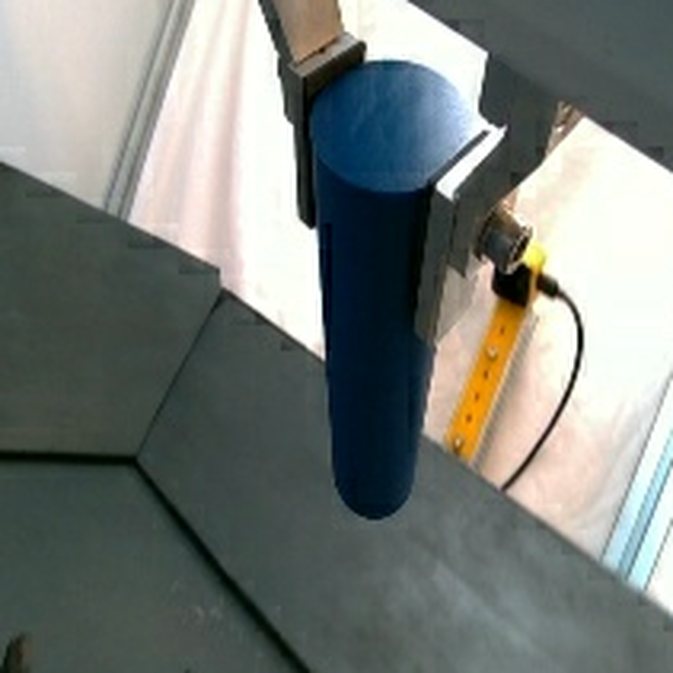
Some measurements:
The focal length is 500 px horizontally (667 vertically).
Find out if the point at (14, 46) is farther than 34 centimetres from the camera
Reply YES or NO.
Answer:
YES.
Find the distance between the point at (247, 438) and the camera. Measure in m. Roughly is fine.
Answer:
Roughly 0.51 metres from the viewpoint.
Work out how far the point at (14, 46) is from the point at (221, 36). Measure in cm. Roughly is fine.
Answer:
Close to 33 centimetres.
